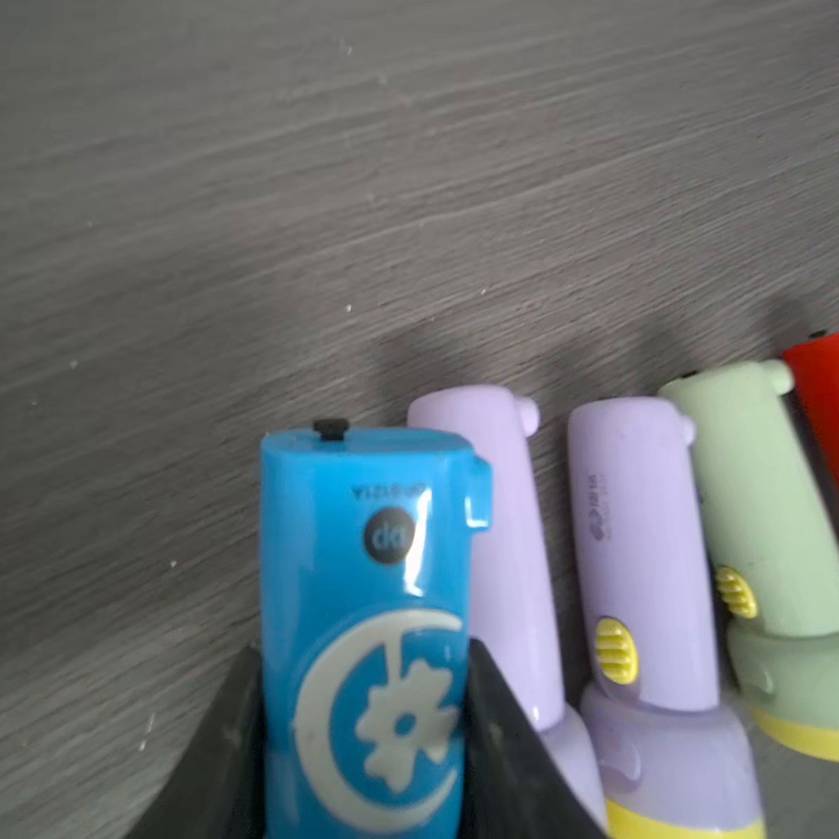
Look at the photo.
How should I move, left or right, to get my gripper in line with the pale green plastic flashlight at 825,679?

It's right for the pale green plastic flashlight at 825,679.

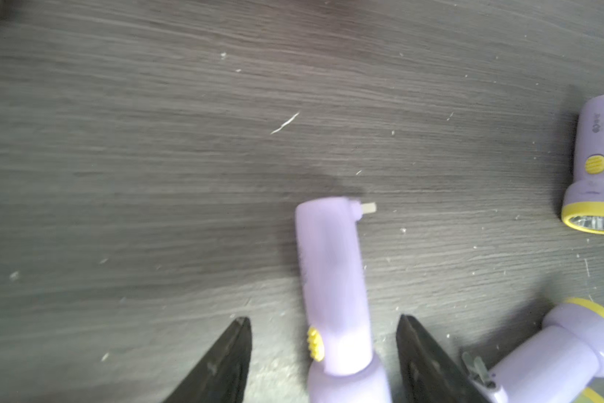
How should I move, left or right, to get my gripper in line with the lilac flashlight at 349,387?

It's right for the lilac flashlight at 349,387.

